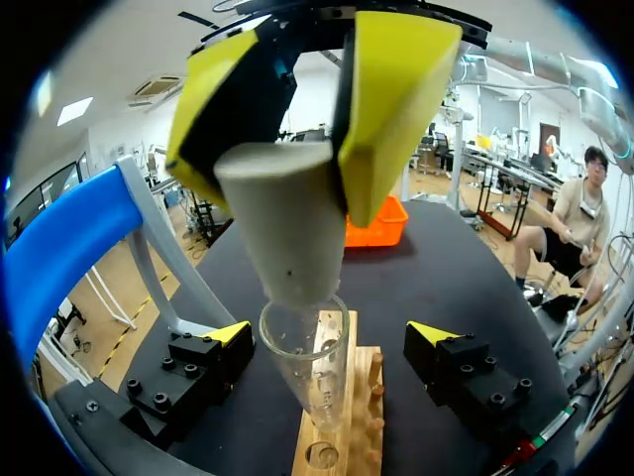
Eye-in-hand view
> What's the distance to the point at (x=448, y=158) from the camera position, in m? Leave out the unit.
3.688
> Range to the point at (x=445, y=108), in m? Leave out the unit.
1.541
> What's the range from the camera to the point at (x=466, y=161), in m? Leave out the unit.
3.782
> Estimate the distance between the camera and the point at (x=381, y=380). Measure in m. Leave out the unit.
0.205
> How far is the point at (x=496, y=281) from where the picture was taken, in m? Leave out the unit.
0.305
